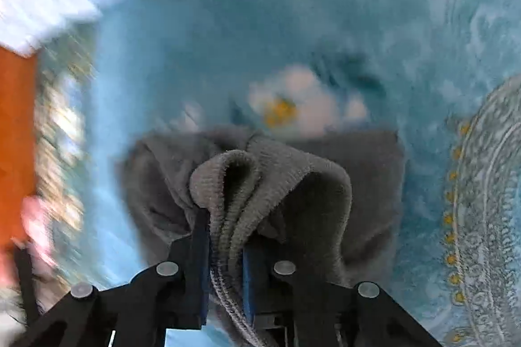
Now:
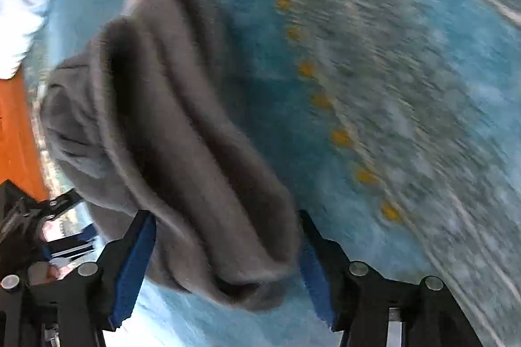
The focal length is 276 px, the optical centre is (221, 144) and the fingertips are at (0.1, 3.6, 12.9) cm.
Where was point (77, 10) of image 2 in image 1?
[175, 33]
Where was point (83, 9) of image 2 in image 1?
[188, 38]
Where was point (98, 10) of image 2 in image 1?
[223, 53]
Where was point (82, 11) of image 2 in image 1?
[186, 40]
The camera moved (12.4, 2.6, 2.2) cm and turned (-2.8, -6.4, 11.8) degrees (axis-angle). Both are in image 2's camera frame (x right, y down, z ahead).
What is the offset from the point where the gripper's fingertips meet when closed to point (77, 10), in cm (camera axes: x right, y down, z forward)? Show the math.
In image 1: (175, 33)
Lens distortion: too large to triangulate
Depth by eye ≈ 24.4 cm
Right of the camera ≈ -15.6 cm
Down from the camera ≈ -14.6 cm
Offset = (right, down, depth) - fingertips = (-15.6, -14.6, 24.4) - (0.1, 3.6, 12.9) = (-15.7, -18.2, 11.5) cm
Would the fingertips close on that exact spot? no
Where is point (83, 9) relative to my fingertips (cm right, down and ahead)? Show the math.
In image 1: (188, 38)
Lens distortion: too large to triangulate
Depth by eye ≈ 23.0 cm
Right of the camera ≈ -14.1 cm
Down from the camera ≈ -13.7 cm
Offset = (right, down, depth) - fingertips = (-14.1, -13.7, 23.0) - (0.1, 3.6, 12.9) = (-14.2, -17.3, 10.1) cm
Would the fingertips close on that exact spot? no
